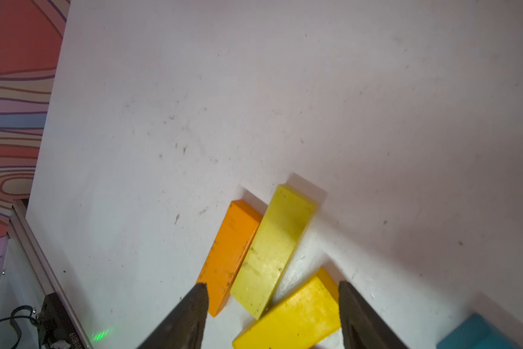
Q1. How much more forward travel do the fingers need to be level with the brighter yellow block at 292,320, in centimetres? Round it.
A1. Approximately 2 cm.

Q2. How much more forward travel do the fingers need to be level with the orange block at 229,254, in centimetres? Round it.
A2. Approximately 5 cm.

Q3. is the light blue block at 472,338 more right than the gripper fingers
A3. Yes.

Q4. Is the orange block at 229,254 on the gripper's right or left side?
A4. Left.

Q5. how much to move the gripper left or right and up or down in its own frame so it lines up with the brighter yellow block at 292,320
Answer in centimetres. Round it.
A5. 1 cm to the right, 5 cm down.

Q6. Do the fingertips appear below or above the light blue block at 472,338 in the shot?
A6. Above.

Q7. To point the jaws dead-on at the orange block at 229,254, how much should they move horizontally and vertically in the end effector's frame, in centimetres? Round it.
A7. 4 cm to the left, 3 cm down.

